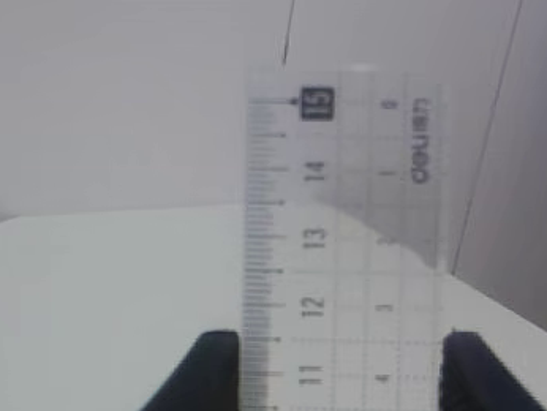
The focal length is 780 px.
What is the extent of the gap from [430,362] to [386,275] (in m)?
0.01

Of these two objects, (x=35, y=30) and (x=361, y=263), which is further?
(x=35, y=30)

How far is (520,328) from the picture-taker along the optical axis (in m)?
0.76

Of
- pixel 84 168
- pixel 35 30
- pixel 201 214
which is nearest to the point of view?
pixel 35 30

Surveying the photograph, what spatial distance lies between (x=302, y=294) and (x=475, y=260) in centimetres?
120.4

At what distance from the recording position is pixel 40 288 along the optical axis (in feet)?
2.28

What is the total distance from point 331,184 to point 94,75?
75.5 cm

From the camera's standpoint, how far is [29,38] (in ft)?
2.58

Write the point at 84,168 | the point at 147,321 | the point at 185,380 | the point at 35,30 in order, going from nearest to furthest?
the point at 185,380 < the point at 147,321 < the point at 35,30 < the point at 84,168

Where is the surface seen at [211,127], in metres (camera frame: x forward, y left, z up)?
(0.926, 0.074, 0.093)

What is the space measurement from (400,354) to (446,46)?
3.304ft

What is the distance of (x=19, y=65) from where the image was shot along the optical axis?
79.3cm

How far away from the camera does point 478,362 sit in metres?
0.10

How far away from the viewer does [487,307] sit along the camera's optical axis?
0.80 meters

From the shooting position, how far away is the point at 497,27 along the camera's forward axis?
43.46 inches

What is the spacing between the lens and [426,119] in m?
0.12

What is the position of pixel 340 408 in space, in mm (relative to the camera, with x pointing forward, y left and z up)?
(115, -10, -30)

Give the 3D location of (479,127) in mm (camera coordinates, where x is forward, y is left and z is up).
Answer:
(1162, -314, 119)

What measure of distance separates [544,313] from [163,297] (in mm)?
953

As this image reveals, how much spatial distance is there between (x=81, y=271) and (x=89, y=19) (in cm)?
26.0

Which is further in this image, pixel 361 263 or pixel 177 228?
pixel 177 228

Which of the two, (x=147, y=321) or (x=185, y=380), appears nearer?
(x=185, y=380)

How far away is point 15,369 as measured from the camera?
0.57 metres
